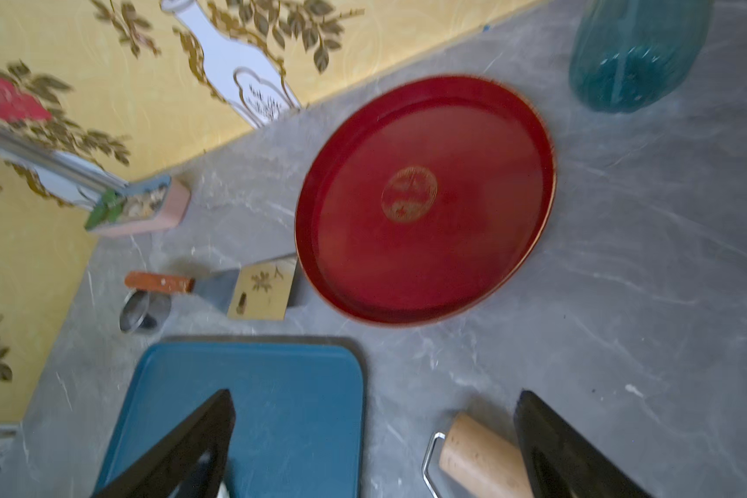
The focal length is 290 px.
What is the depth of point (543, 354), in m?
0.243
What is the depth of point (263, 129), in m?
0.570
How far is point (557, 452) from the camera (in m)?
0.073
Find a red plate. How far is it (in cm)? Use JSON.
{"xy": [424, 198], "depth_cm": 34.6}
